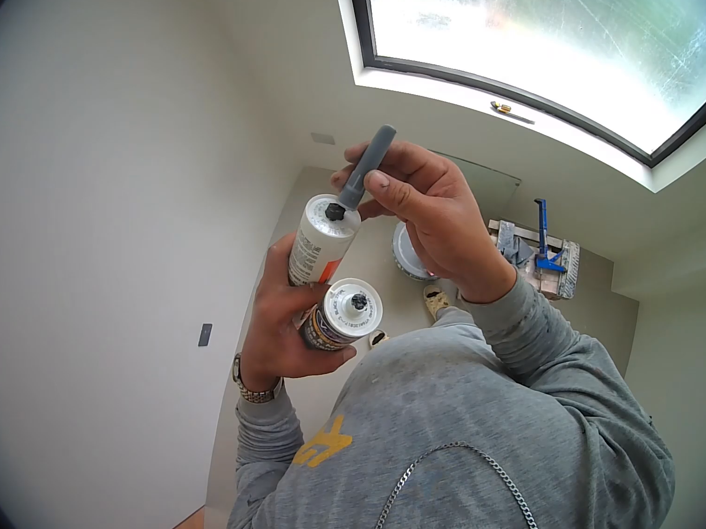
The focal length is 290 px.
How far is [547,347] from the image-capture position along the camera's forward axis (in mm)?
269

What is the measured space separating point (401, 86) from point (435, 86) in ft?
0.41

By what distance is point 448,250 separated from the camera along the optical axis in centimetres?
20.6

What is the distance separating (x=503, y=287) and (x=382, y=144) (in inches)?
6.60

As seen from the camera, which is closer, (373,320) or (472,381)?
(373,320)

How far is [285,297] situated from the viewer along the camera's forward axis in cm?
26.0

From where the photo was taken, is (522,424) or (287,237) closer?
(522,424)

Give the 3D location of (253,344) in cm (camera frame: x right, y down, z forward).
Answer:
(-10.4, 8.4, 27.8)

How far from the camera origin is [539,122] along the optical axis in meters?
0.76

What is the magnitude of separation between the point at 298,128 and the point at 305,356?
4.014 feet

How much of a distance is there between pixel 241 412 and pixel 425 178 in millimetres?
356

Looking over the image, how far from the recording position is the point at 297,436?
0.36 metres

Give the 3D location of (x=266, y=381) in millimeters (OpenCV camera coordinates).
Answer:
(-99, 133, 296)

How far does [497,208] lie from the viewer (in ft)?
4.26

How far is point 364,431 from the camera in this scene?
0.799 feet

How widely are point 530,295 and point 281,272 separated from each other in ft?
0.85

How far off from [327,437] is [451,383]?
0.455 feet

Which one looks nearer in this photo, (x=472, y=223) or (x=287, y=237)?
(x=472, y=223)

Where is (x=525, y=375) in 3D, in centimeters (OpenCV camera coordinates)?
(22.2, 14.7, 30.2)

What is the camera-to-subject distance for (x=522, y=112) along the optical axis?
0.77m

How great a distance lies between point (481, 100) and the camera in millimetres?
813
